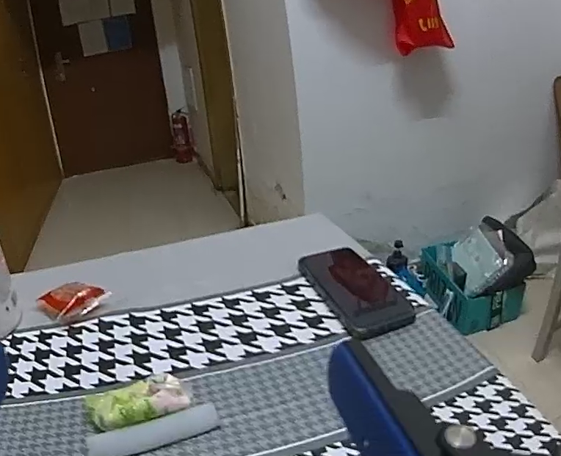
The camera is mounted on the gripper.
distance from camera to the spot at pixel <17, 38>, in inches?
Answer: 105 in
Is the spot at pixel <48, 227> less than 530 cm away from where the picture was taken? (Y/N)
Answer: Y
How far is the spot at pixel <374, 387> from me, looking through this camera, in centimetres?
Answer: 10 cm
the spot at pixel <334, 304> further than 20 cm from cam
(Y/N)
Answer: Y
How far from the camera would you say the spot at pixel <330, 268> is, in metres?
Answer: 0.54 m
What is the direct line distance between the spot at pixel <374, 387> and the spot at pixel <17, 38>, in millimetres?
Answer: 3489 mm
